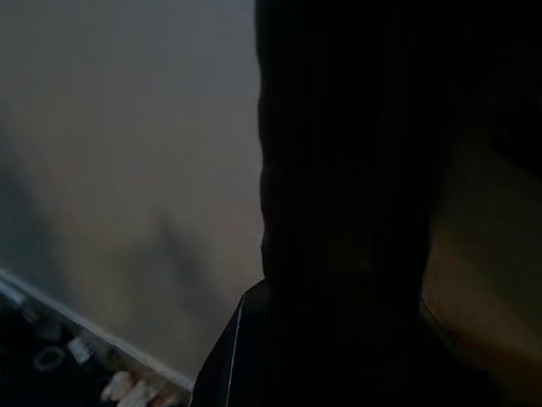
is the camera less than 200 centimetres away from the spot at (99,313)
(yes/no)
yes

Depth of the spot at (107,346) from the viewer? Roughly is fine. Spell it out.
eighty-six centimetres

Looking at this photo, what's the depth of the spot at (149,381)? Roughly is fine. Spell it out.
eighty-two centimetres

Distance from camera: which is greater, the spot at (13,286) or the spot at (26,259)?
the spot at (13,286)

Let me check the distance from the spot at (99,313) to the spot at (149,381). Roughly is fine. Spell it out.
sixteen centimetres

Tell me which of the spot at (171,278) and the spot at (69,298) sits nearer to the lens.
the spot at (171,278)

